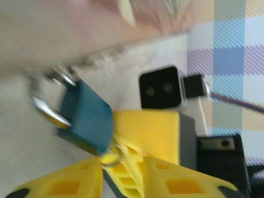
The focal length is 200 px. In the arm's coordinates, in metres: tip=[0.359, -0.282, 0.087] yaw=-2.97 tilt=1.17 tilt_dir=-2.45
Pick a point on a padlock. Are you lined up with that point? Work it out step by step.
Padlock: pixel (86, 117)
Going straight down, the gripper lands at: (26, 150)
Offset right in the picture ≈ -0.015 m (measured parallel to the ground, though from here the point appears right of the landing spot)
Offset up in the picture ≈ 0.025 m
Picture right, in the arm's axes = (cos(yaw), sin(yaw)) = (cos(-2.97), sin(-2.97)) = (-0.985, -0.171)
Picture up, in the arm's axes = (-sin(yaw), cos(yaw)) = (0.171, -0.985)
Move = offset right · picture right + offset up · picture up = -0.015 · (-0.985, -0.171) + 0.025 · (0.171, -0.985) = (0.019, -0.022) m
Goal = tip + move = (0.359, -0.282) + (0.019, -0.022) = (0.378, -0.304) m
Distance to move = √(0.019² + (-0.022)²) = 0.029 m
Lined up (within 0.02 m)? 0.029 ≥ 0.02, so no
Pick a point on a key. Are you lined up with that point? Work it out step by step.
Key: pixel (109, 157)
Going straight down, the gripper lands at: (26, 150)
Offset right in the picture ≈ 0.006 m
Offset up in the picture ≈ 0.001 m
Picture right, in the arm's axes = (cos(yaw), sin(yaw)) = (cos(-2.97), sin(-2.97)) = (-0.985, -0.171)
Picture up, in the arm's axes = (-sin(yaw), cos(yaw)) = (0.171, -0.985)
Move = offset right · picture right + offset up · picture up = 0.006 · (-0.985, -0.171) + 0.001 · (0.171, -0.985) = (-0.006, -0.002) m
Goal = tip + move = (0.359, -0.282) + (-0.006, -0.002) = (0.353, -0.284) m
Distance to move = √((-0.006)² + (-0.002)²) = 0.006 m
Lined up (within 0.02 m)? 0.006 < 0.02, so yes
